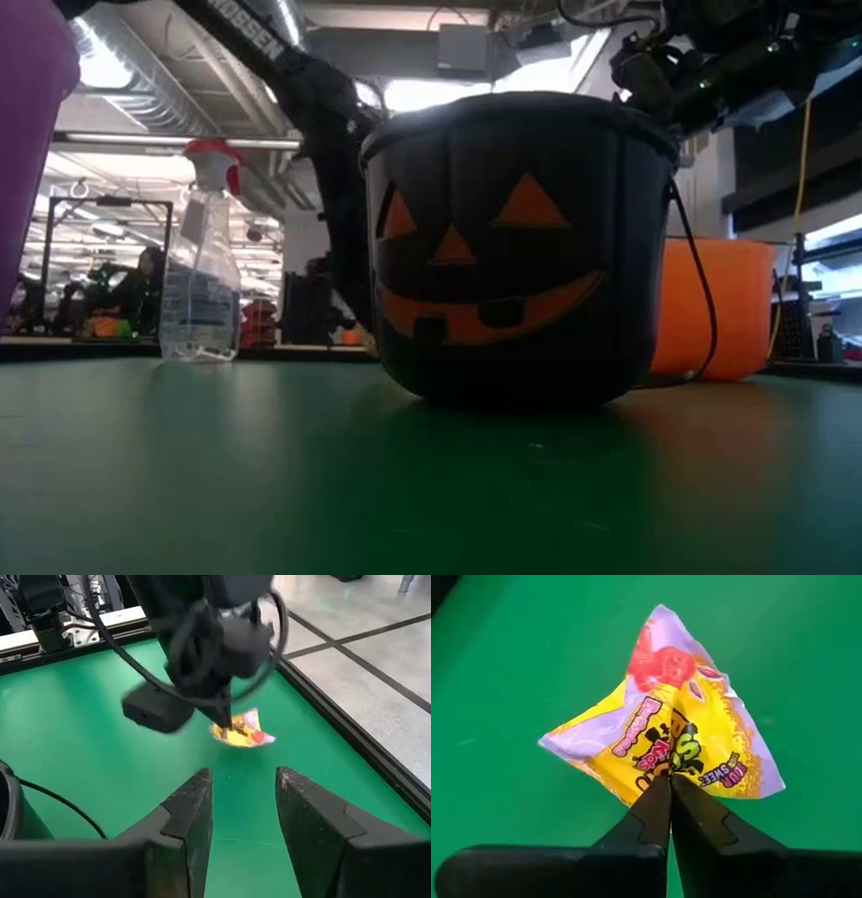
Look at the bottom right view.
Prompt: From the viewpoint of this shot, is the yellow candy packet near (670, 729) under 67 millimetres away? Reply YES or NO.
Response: NO.

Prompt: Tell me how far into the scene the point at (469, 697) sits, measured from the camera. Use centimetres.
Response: 13.8 centimetres.

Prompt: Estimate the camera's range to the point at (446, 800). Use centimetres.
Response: 14.0 centimetres.

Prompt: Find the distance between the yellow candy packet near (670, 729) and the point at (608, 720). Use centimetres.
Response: 2.3 centimetres.

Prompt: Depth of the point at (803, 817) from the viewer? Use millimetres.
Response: 133 millimetres.

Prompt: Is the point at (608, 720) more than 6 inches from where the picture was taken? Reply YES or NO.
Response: NO.

